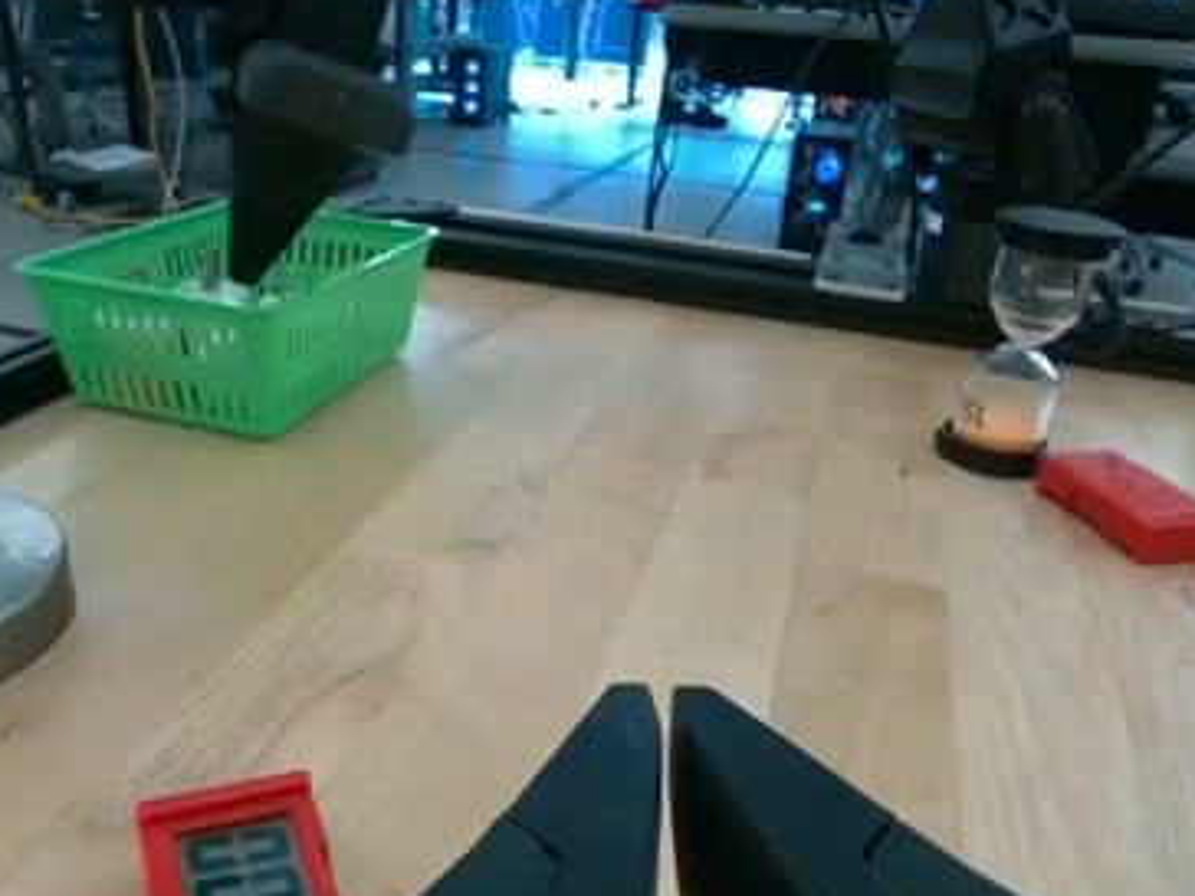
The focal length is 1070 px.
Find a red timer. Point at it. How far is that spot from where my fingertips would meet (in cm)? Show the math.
Where the fingertips would meet: pixel (655, 722), depth ≈ 11.0 cm
Red timer: pixel (231, 838), depth ≈ 20.9 cm
Forward = object depth − fingertip depth = 20.9 − 11.0 = 9.9 cm
Right of the fingertips ≈ -7.4 cm
Down from the fingertips ≈ 4.0 cm
Distance = √(forward² + right² + down²) = √(9.9² + (-7.4)² + 4.0²) = 13.0 cm
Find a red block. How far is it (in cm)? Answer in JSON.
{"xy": [1163, 526], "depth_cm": 36.2}
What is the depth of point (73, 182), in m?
3.671
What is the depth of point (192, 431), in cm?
41.1
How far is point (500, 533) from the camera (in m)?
0.355
